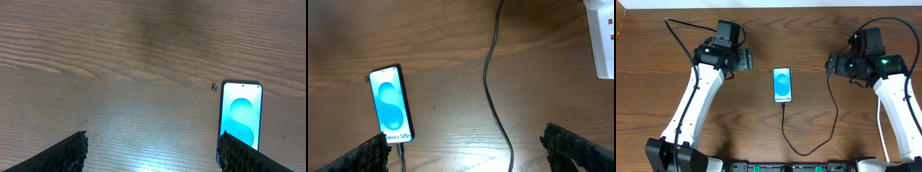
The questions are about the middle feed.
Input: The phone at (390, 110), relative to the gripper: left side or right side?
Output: left
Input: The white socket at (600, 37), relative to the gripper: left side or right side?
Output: right
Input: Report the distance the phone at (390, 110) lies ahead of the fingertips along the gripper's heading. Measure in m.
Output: ~0.195 m
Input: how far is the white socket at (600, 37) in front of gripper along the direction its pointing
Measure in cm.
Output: ~15.7 cm
